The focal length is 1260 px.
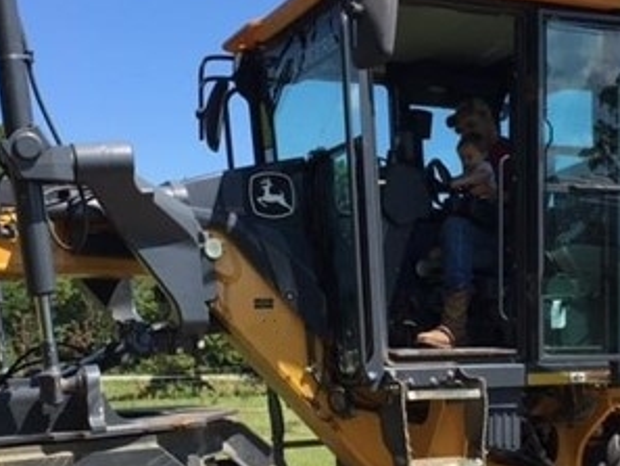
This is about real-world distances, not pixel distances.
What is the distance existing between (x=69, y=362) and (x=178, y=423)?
68cm

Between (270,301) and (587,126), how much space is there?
1.83m

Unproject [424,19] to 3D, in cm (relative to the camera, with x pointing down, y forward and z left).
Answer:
(-109, 645, -59)

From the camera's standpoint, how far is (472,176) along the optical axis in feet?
21.5

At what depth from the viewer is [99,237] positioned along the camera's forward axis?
592cm

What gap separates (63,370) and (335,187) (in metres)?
1.64

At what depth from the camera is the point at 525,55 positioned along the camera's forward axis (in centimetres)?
618

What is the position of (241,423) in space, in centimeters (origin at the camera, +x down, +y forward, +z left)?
(86, 575, 31)

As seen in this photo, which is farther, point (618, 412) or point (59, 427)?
point (618, 412)

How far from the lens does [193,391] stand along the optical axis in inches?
1281

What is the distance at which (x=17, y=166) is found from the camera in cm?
520

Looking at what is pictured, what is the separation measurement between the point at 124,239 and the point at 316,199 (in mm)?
1140

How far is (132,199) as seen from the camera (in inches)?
220

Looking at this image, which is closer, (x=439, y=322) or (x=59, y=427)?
(x=59, y=427)

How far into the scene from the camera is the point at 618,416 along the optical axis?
666cm

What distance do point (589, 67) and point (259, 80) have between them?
6.23ft

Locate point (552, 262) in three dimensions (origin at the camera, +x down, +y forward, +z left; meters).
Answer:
(0.14, 6.20, -1.20)

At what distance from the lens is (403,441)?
5.79 meters

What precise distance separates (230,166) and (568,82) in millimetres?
1987

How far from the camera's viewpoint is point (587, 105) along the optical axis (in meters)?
6.34
